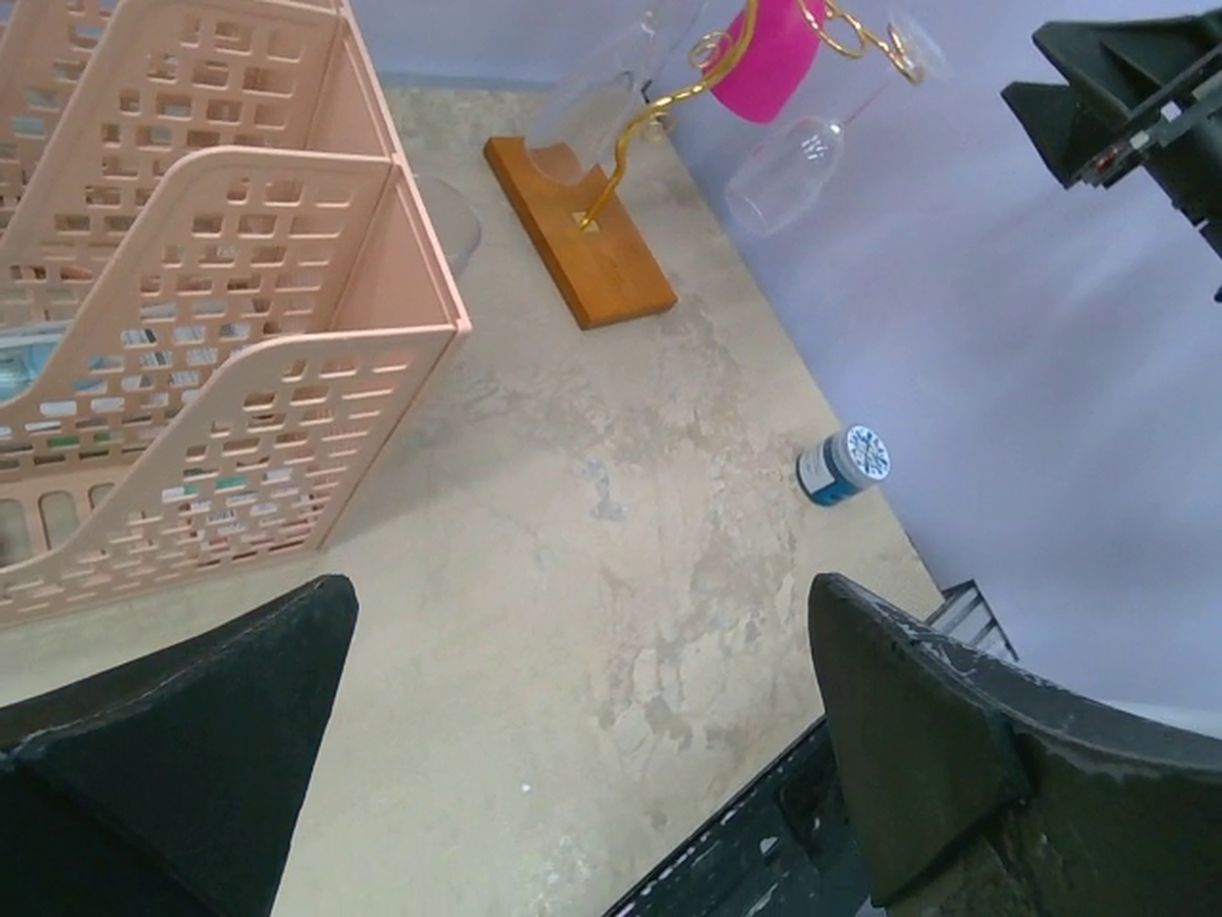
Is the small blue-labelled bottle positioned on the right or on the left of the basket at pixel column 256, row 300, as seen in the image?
right
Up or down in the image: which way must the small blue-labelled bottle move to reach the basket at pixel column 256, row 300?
up
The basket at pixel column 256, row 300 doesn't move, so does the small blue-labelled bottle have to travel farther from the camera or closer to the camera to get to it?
closer
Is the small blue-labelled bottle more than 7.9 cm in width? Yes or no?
no
